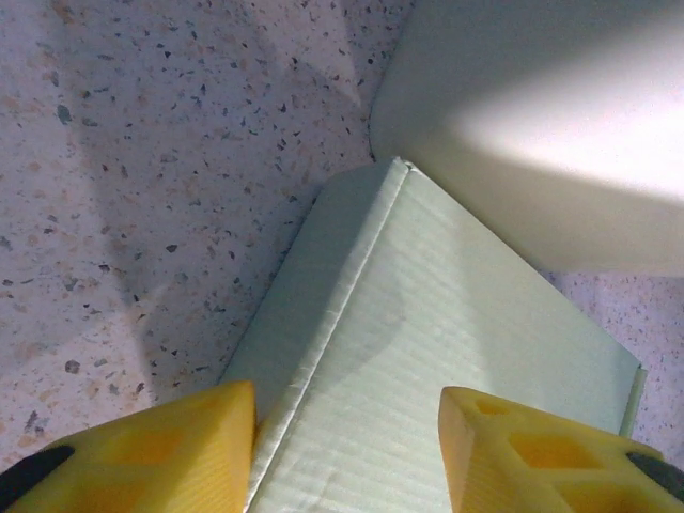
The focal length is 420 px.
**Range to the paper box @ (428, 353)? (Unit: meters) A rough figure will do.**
0.11 meters

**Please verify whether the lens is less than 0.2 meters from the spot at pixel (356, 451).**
Yes

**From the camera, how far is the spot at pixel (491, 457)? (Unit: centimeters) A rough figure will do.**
6 centimeters

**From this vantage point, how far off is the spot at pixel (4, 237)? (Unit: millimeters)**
103 millimeters

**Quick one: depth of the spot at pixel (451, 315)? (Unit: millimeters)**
117 millimeters

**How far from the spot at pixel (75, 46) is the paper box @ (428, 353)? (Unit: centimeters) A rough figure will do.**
13 centimeters

